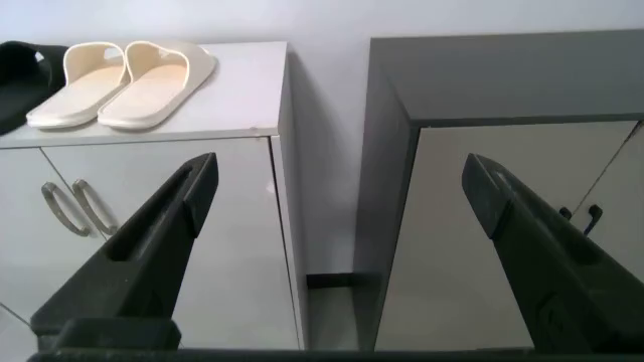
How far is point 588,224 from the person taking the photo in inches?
19.46

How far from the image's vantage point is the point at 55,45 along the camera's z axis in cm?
51.9

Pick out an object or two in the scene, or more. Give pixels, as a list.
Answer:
- cream slippers [121, 83]

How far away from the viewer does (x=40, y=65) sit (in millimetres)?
486
